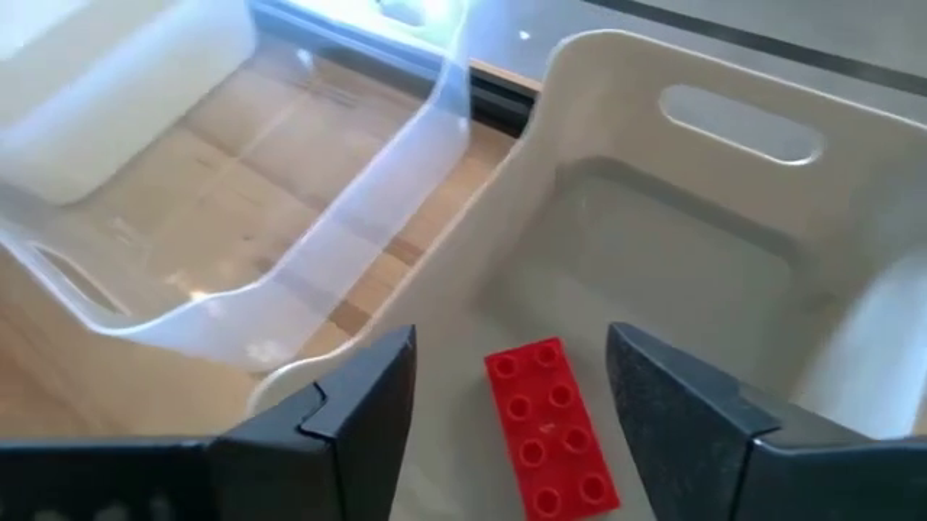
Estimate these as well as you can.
How far must the jaws travel forward to reach the level of the white bin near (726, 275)?
Answer: Still 9.7 cm.
How far must the jaws travel forward to reach the level of the single red block?
Answer: Still 3.3 cm.
In the wrist camera's image, what's the vertical gap between the single red block and the gripper's pointing direction?
Answer: Approximately 5.2 cm down.
what sideways move puts the gripper in line with the white bin?
Answer: 10.2 cm to the right.
